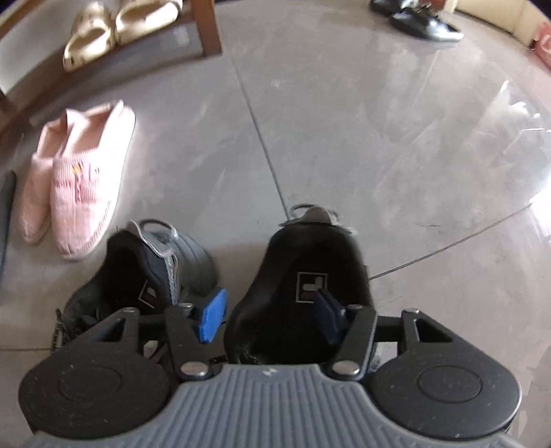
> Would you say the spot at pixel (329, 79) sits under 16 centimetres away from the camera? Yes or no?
No
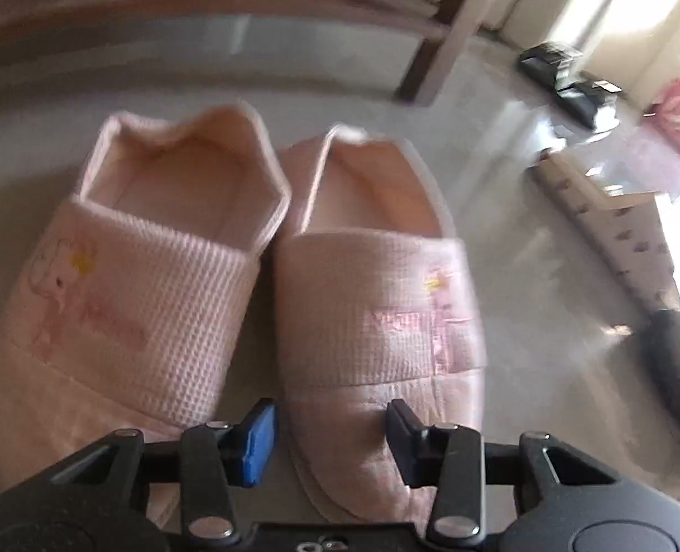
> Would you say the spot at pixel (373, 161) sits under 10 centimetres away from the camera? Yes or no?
No
